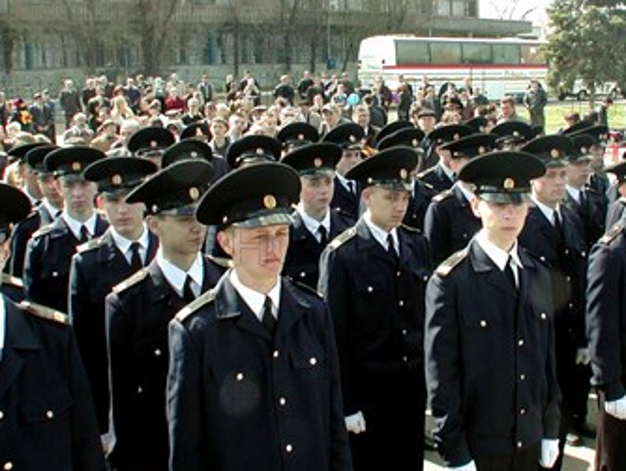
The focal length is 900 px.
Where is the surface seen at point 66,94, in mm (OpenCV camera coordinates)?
(-7538, -4332, 28074)

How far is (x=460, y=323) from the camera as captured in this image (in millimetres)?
4233

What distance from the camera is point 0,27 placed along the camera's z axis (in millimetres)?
55628

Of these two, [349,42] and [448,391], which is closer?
[448,391]

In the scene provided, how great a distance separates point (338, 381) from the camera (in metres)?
3.71

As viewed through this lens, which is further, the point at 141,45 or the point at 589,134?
the point at 141,45

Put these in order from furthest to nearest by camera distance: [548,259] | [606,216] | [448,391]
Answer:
[606,216] → [548,259] → [448,391]

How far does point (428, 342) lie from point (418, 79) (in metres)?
45.8

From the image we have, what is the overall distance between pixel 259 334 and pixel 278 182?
0.61 meters

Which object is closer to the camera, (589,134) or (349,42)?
(589,134)

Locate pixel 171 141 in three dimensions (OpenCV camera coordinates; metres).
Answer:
(-1.38, -0.92, 8.89)

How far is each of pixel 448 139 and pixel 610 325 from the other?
16.1ft

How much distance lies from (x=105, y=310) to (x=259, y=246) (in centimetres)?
130

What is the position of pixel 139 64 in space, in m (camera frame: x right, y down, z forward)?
(-10.95, -10.84, 57.56)

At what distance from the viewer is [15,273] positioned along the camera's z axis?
290 inches

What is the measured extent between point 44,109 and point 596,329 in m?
22.3

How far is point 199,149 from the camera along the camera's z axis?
8052 mm

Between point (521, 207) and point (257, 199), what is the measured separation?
1.39 metres

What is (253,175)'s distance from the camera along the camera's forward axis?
357 centimetres

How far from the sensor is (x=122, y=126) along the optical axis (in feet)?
38.2

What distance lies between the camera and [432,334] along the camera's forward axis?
4.27 metres

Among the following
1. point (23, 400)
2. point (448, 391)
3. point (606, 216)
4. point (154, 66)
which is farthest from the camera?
point (154, 66)

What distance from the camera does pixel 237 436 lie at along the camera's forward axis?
135 inches
